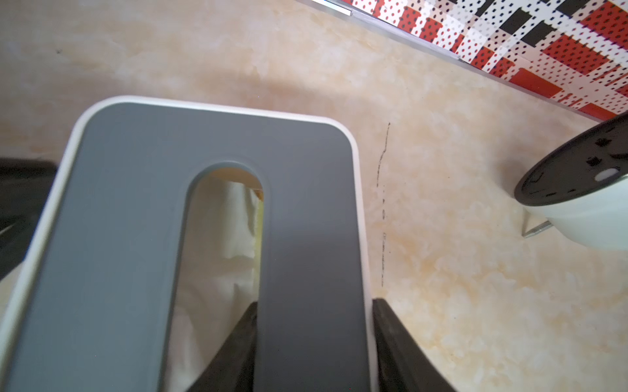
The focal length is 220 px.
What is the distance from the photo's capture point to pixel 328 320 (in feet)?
0.268

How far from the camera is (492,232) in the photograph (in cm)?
21.9

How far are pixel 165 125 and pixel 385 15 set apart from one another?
28.5cm

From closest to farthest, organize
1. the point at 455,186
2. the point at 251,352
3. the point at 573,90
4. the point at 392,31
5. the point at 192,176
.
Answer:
the point at 251,352 < the point at 192,176 < the point at 455,186 < the point at 392,31 < the point at 573,90

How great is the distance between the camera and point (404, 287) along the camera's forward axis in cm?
19.1

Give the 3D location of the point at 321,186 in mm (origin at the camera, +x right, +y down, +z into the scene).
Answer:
(3, -3, 100)

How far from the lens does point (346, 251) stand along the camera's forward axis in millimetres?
92

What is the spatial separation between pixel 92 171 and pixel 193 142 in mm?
38

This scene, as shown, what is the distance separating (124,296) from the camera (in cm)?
7.8

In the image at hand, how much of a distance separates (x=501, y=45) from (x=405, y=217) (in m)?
0.249

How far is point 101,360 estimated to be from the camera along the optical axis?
0.073 metres

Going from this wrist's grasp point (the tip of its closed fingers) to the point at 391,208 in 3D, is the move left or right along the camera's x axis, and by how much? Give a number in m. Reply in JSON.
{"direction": "right", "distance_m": 0.069}

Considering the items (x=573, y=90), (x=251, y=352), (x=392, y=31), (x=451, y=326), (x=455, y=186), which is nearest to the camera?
(x=251, y=352)

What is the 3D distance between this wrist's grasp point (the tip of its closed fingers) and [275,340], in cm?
2.4

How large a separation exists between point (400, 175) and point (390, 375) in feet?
0.553

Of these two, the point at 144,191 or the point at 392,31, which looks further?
the point at 392,31

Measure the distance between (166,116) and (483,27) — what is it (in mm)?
348

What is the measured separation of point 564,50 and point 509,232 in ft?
0.710

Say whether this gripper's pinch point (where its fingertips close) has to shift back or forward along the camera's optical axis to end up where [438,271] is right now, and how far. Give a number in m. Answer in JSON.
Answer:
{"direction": "forward", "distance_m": 0.105}

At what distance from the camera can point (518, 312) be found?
0.208 meters

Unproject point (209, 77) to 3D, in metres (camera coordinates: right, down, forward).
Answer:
(-0.094, -0.096, 0.195)

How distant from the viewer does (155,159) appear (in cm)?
9.2

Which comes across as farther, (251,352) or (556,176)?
(556,176)

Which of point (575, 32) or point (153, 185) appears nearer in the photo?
point (153, 185)

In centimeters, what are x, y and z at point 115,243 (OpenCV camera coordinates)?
(-7.5, 1.7, 8.2)

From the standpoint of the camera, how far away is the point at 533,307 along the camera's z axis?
212 mm

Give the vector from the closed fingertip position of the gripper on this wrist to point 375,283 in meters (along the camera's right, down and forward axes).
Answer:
(0.051, 0.021, 0.091)
